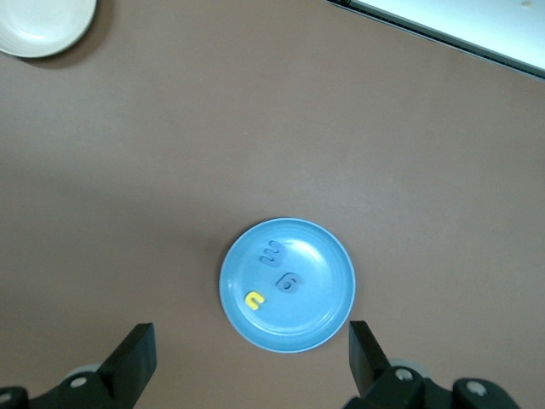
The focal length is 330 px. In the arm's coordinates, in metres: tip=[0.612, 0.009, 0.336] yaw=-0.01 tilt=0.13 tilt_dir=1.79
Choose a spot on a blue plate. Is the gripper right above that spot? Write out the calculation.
Blue plate: at (319, 298)
Going straight down, the gripper lands at: (271, 247)
Gap right in the picture: about 0.072 m
Gap up in the picture: about -0.078 m
Picture right, in the arm's axes = (cos(yaw), sin(yaw)) = (cos(-0.01), sin(-0.01)) = (1.000, -0.010)
Picture up, in the arm's axes = (-sin(yaw), cos(yaw)) = (0.010, 1.000)
Move = gap right * picture right + gap up * picture up = 0.072 * (1.000, -0.010) + (-0.078) * (0.010, 1.000) = (0.071, -0.079) m
Target = tip + move = (0.612, 0.009) + (0.071, -0.079) = (0.683, -0.070) m
Distance to move = sqrt(0.071^2 + (-0.079)^2) = 0.106 m
Lined up (within 0.02 m)? 0.106 >= 0.02, so no
